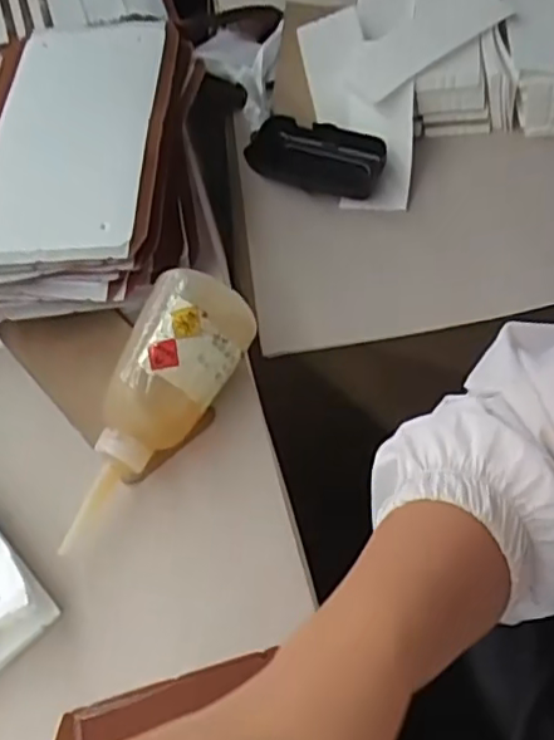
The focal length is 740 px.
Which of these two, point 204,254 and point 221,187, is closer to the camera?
point 204,254

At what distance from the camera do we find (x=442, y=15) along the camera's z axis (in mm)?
717

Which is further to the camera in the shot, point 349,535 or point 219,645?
point 349,535

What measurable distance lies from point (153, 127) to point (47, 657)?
0.347m

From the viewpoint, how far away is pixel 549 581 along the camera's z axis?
1.125ft

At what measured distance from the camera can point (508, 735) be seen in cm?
47.8

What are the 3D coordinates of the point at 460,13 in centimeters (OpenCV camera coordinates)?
(17.9, -34.7, 72.8)

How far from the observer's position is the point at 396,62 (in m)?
0.706

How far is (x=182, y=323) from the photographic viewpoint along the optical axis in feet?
1.378

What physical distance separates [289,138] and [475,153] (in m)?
0.159

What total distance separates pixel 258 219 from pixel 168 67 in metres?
0.132

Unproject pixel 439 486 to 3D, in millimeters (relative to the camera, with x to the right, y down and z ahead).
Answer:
(74, 53, 329)

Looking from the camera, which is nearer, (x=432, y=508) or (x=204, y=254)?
(x=432, y=508)

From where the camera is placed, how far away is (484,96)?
61.0 centimetres

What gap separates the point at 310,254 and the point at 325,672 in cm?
44.5

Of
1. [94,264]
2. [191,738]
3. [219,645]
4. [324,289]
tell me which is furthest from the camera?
[324,289]

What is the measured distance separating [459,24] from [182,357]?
0.541 m

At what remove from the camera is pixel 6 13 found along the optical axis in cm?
75.0

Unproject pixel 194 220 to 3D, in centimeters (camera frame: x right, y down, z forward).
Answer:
(-5.9, -10.6, 53.0)

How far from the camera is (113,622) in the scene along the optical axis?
1.306 ft

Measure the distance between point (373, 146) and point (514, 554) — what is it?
366 mm

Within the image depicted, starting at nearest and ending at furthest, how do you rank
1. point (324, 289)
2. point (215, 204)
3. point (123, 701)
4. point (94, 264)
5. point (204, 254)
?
point (123, 701) → point (94, 264) → point (204, 254) → point (215, 204) → point (324, 289)

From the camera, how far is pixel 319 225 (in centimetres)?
60.1
